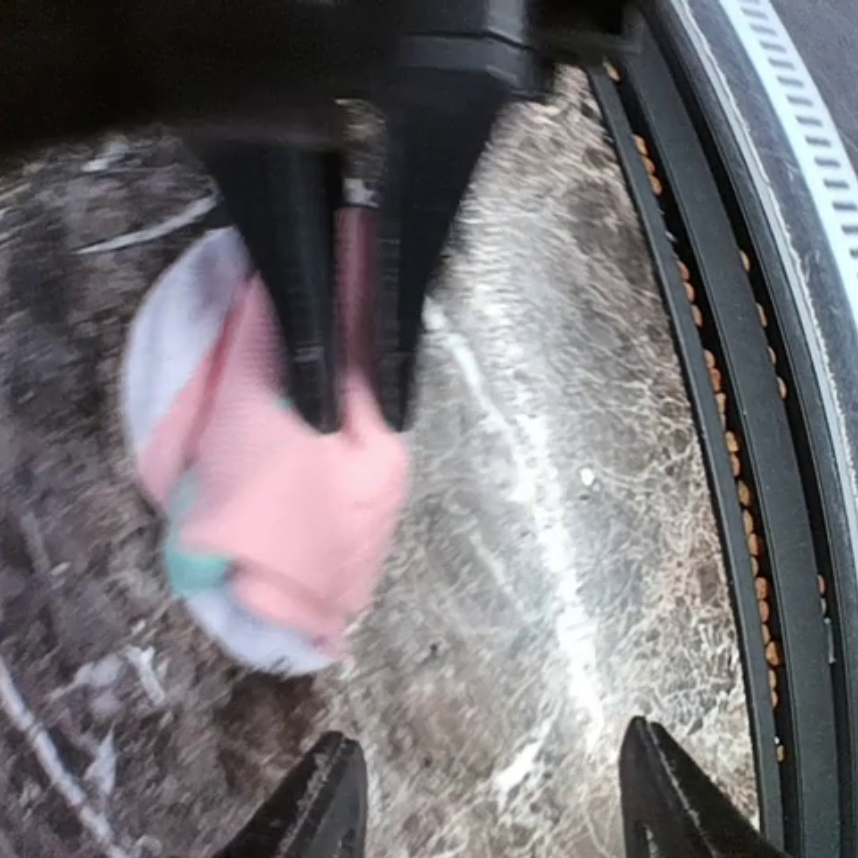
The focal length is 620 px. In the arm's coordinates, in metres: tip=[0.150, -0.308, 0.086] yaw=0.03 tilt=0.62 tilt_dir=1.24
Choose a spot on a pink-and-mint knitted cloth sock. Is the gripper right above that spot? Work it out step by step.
Pink-and-mint knitted cloth sock: at (283, 510)
Spot straight below the gripper: (430, 667)
Error right in the image ~ -0.036 m
Error up in the image ~ 0.043 m
Image right, in the arm's axes = (cos(yaw), sin(yaw)) = (cos(0.03), sin(0.03)) = (1.000, 0.030)
Image up, in the arm's axes = (-sin(yaw), cos(yaw)) = (-0.030, 1.000)
Move = error right * image right + error up * image up = -0.036 * (1.000, 0.030) + 0.043 * (-0.030, 1.000) = (-0.037, 0.042) m
New position = tip + move = (0.150, -0.308) + (-0.037, 0.042) = (0.113, -0.266) m
Distance to move = sqrt((-0.037)**2 + 0.042**2) = 0.056 m
Lined up (within 0.02 m)? 0.056 >= 0.02, so no
